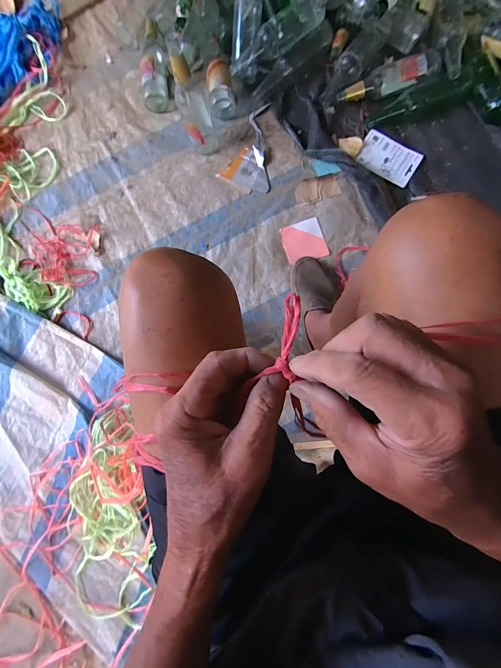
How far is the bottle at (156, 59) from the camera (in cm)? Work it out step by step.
Edges: (152, 18), (155, 113)
Physical size ≈ 26.9 cm
Apparent size = sqrt((155 - 152)^2 + (113 - 18)^2) = 95 px
Focal length ≈ 310 px
Depth = focal length * physical size / apparent size = 310 * 26.9 / 95 = 87.8 cm
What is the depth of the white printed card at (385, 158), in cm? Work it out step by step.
Edges: (363, 143), (416, 170)
Physical size ≈ 16.0 cm
Apparent size = sqrt((416 - 363)^2 + (170 - 143)^2) = 59 px
Depth = focal length * physical size / apparent size = 310 * 16.0 / 59 = 84.1 cm
